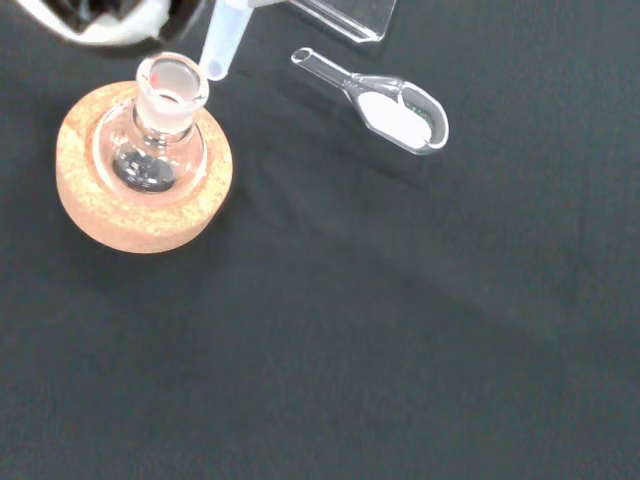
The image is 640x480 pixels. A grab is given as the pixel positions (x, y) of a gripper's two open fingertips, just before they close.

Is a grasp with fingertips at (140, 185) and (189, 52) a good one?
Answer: Yes

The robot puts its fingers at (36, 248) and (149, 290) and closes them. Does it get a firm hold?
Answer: No

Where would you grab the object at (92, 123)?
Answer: [[85, 73], [236, 151]]

